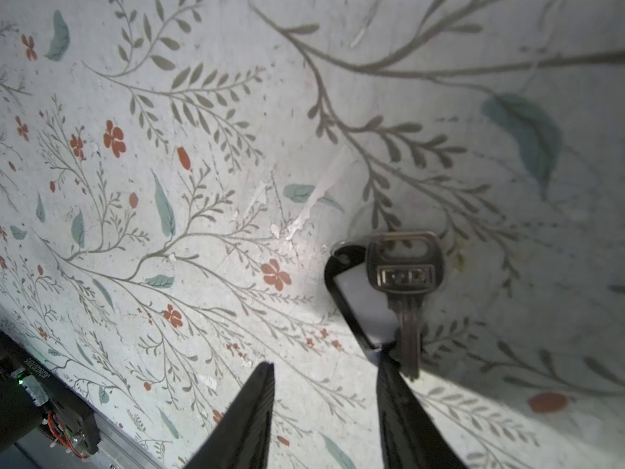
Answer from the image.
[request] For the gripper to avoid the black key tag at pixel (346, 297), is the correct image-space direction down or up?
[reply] Down.
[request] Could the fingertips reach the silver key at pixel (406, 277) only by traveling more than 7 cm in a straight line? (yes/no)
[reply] No.
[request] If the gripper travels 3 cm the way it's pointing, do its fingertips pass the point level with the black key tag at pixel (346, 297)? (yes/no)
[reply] Yes.
